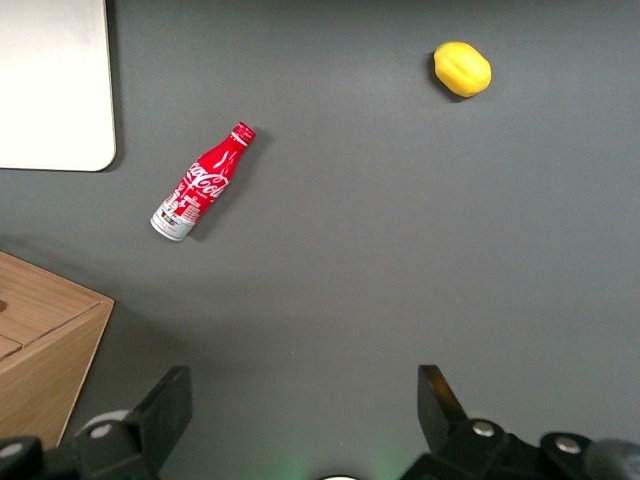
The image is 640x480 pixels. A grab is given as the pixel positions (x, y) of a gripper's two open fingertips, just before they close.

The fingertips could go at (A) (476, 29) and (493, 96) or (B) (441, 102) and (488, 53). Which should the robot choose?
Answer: B

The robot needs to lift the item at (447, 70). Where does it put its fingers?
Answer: [[451, 37], [466, 104]]

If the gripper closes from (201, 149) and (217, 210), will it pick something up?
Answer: Yes

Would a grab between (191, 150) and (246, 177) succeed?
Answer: Yes

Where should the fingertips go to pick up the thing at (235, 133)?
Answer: [[188, 163], [228, 197]]

